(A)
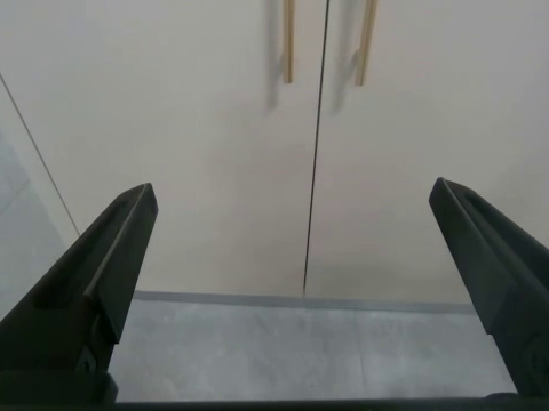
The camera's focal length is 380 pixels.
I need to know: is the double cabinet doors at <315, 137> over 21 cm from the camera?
yes
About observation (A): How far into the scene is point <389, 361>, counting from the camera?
The camera is 68.0 cm from point <389, 361>.
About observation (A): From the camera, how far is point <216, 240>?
57.9 cm from the camera.
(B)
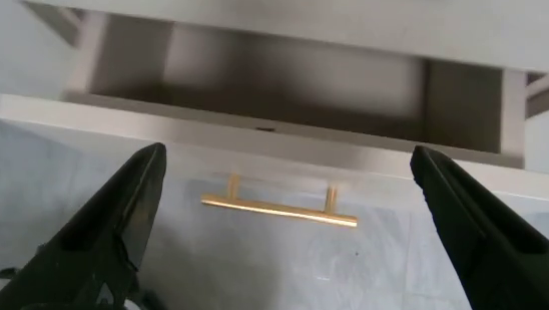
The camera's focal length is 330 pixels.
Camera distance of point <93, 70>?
Approximately 30.5 cm.
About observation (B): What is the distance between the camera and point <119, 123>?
Approximately 25.1 cm.
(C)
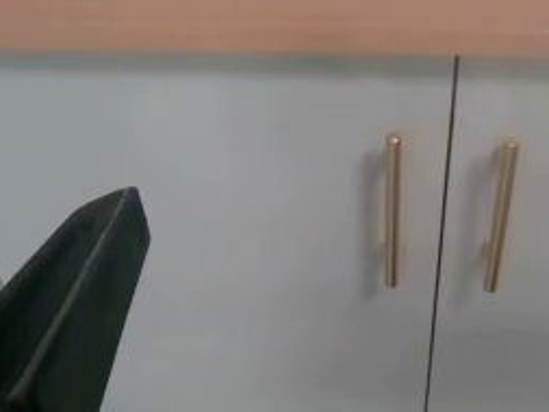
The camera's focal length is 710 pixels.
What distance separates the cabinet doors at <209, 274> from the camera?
It's about 57.6 cm away.
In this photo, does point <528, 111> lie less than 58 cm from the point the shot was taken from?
yes
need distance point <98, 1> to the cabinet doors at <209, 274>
22.1 cm
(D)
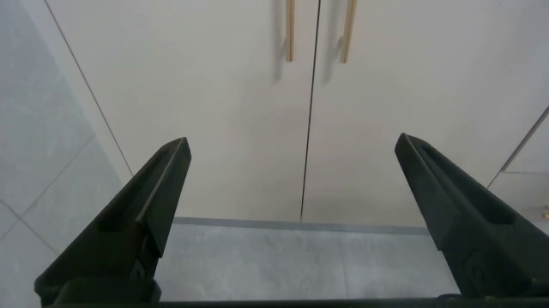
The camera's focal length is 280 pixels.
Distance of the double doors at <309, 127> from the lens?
Maybe 48.0 cm.
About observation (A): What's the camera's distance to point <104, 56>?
Point <104, 56> sits about 39.5 cm away.
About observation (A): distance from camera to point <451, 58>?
Roughly 37.7 cm.
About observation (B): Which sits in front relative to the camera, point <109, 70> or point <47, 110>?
Looks like point <47, 110>.
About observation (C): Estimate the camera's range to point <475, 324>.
Close to 56.7 cm.
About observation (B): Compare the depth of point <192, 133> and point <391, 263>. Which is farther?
Point <391, 263> is the farther one.
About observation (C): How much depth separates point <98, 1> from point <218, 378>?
I'd say 19.9 cm.
